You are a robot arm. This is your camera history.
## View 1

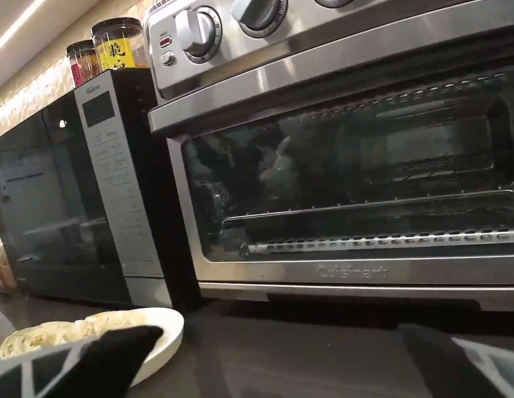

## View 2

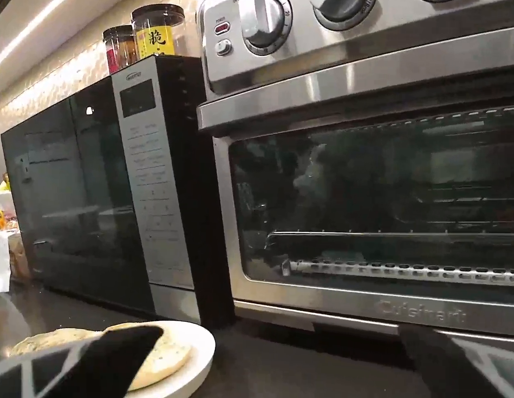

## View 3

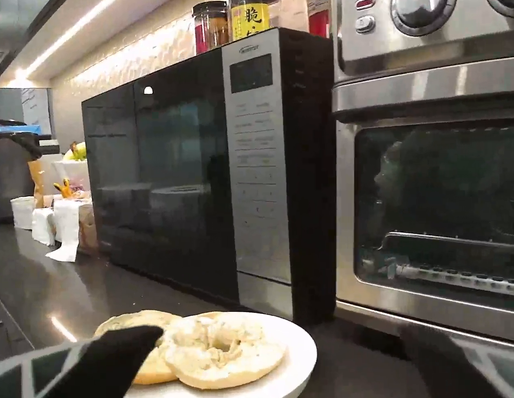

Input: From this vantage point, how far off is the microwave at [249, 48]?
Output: 394 millimeters
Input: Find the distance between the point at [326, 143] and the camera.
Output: 399 millimeters
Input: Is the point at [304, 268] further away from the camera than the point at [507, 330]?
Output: yes
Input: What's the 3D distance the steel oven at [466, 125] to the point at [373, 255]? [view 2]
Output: 117 millimeters
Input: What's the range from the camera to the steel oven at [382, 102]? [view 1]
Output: 291 millimeters
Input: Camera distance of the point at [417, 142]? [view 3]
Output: 297 millimeters
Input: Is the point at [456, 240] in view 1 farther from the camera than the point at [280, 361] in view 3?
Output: no
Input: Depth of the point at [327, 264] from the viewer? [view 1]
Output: 340 millimeters
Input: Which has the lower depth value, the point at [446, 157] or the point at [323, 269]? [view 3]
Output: the point at [446, 157]
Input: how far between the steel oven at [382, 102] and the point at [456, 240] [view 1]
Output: 116 millimeters
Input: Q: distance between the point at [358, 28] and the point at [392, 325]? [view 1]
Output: 254 millimeters
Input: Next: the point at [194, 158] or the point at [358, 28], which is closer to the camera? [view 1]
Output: the point at [358, 28]
